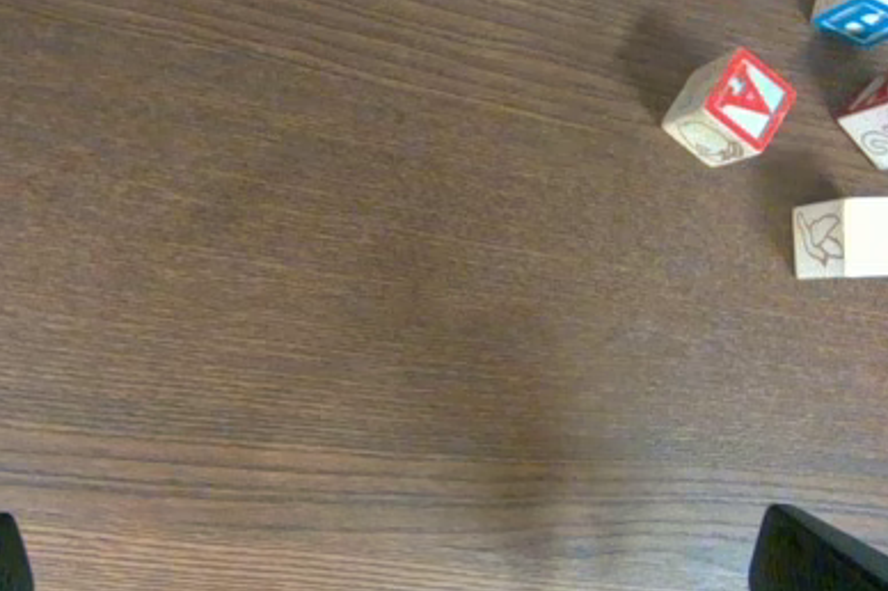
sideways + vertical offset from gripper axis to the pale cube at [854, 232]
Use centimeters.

right by 17.7, down by 3.3

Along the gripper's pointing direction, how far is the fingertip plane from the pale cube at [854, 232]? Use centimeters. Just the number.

19.5

